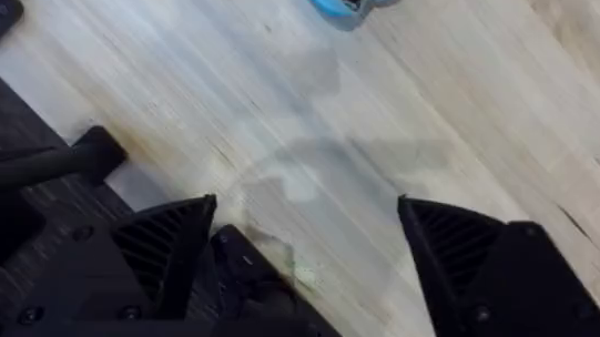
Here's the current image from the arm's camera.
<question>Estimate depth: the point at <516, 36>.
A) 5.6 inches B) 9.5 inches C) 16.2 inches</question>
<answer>C</answer>
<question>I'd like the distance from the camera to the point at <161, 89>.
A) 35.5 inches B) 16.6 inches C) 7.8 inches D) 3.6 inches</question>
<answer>B</answer>
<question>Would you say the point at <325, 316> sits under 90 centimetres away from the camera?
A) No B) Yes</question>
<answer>B</answer>
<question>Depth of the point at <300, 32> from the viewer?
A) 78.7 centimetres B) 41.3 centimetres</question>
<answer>B</answer>
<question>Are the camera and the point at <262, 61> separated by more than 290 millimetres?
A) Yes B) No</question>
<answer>A</answer>
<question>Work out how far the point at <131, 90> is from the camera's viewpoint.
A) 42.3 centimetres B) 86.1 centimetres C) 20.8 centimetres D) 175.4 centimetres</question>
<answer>A</answer>
